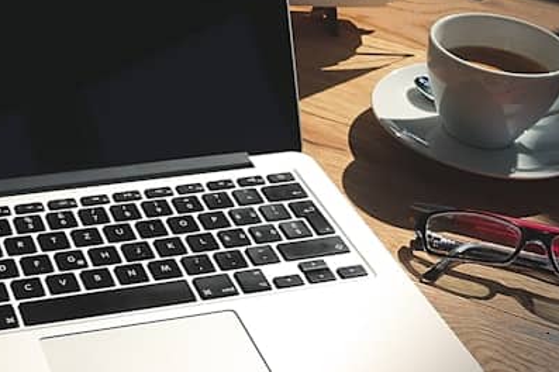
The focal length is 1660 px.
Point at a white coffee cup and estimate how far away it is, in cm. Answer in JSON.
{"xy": [500, 76], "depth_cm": 97.7}
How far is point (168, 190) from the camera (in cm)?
93.2
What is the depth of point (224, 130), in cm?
96.2
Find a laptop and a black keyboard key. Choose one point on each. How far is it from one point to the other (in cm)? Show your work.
Laptop: pixel (69, 162), depth ≈ 93.6 cm
Black keyboard key: pixel (104, 302), depth ≈ 85.8 cm
Difference in the image plane ≈ 7.4 cm
Depth difference = 93.6 − 85.8 = 7.8 cm
Total distance = √(difference in the image plane² + depth difference²) = √(7.4² + 7.8²) = 10.8 cm
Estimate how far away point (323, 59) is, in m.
1.142
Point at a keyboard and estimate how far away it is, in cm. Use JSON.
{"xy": [86, 257], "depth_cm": 88.0}
